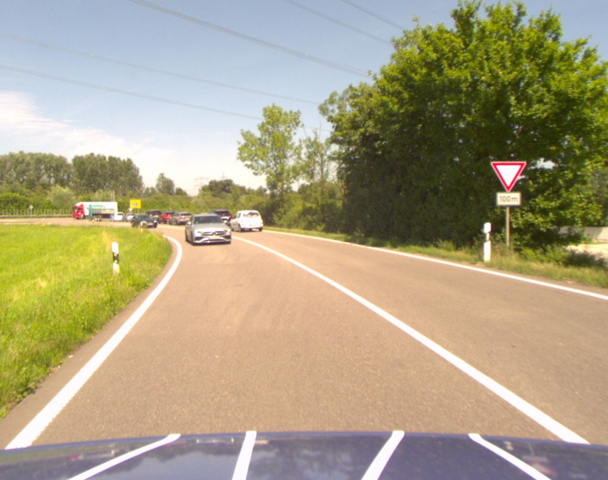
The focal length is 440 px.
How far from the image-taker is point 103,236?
3717cm

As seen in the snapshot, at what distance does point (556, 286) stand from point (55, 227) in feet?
187

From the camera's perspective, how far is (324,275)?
10889mm

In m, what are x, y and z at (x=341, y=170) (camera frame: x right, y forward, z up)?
(2.13, 26.67, 4.23)

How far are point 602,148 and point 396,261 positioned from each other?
6834 mm

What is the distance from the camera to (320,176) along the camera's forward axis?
3135 cm

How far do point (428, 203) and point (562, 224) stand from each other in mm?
5266

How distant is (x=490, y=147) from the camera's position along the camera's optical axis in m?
13.7

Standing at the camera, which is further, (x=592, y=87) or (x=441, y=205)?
(x=441, y=205)

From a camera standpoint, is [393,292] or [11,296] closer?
[393,292]

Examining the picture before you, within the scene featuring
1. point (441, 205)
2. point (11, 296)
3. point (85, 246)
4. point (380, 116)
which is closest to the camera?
point (11, 296)

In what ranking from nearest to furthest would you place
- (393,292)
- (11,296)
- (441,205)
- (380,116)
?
(393,292), (11,296), (441,205), (380,116)

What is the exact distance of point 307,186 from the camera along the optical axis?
3194 centimetres

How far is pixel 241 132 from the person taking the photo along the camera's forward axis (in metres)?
38.0

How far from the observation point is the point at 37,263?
67.4 feet

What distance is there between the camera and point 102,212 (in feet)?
245

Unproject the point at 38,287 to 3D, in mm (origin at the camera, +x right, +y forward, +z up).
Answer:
(-9315, 14267, -1666)

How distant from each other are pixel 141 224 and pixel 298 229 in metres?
14.2

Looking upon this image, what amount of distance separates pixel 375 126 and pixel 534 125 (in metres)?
8.12

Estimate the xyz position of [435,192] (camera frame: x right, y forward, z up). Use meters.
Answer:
(4.91, 17.39, 1.88)

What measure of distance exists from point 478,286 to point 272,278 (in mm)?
4446

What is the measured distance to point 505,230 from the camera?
13.5 metres

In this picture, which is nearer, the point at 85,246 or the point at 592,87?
the point at 592,87
